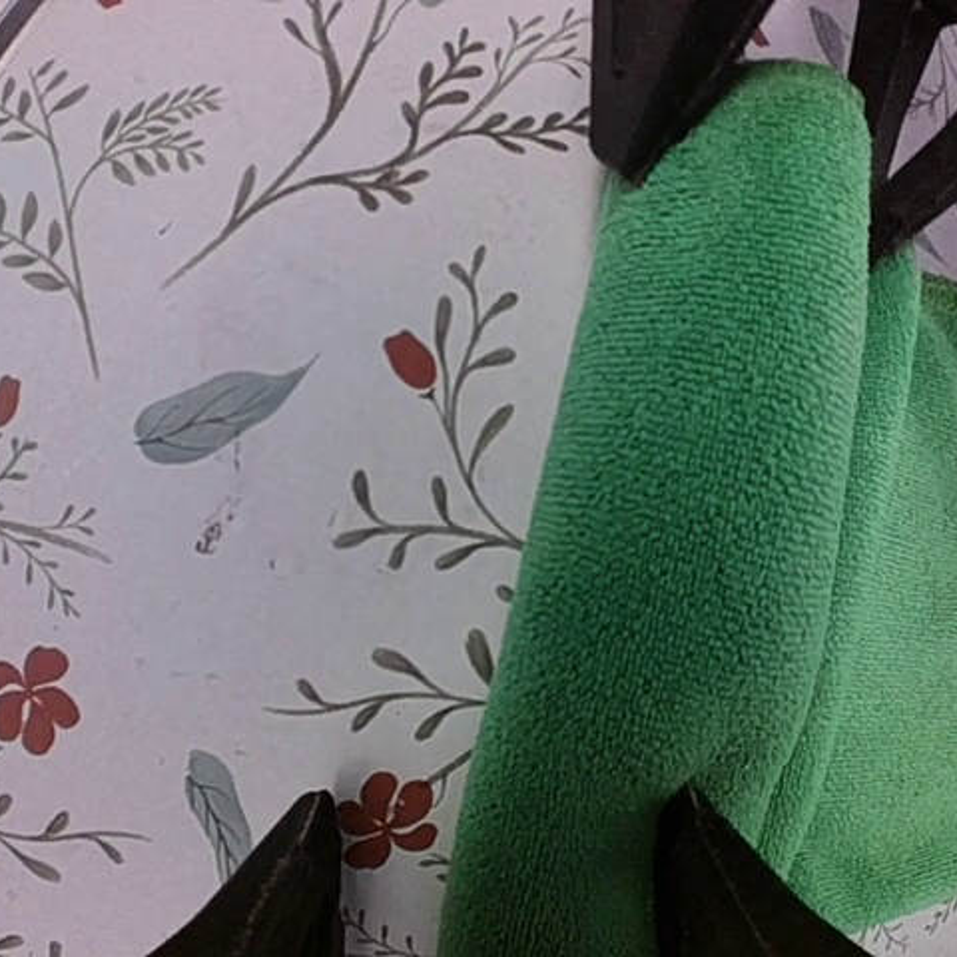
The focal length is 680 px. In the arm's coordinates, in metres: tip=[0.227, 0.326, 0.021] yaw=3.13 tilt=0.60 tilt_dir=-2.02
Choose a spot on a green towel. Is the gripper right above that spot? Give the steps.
Green towel: at (810, 587)
Where the gripper would land: (496, 821)
Error right in the picture ≈ 0.037 m
Error up in the picture ≈ 0.035 m
Picture right, in the arm's axes = (cos(yaw), sin(yaw)) = (cos(3.13), sin(3.13)) = (-1.000, 0.012)
Picture up, in the arm's axes = (-sin(yaw), cos(yaw)) = (-0.012, -1.000)
Move = error right × picture right + error up × picture up = 0.037 × (-1.000, 0.012) + 0.035 × (-0.012, -1.000) = (-0.037, -0.035) m
New position = tip + move = (0.227, 0.326) + (-0.037, -0.035) = (0.190, 0.291) m
Length of the move = √((-0.037)² + (-0.035)²) = 0.051 m
Lined up (within 0.02 m)? 0.051 ≥ 0.02, so no
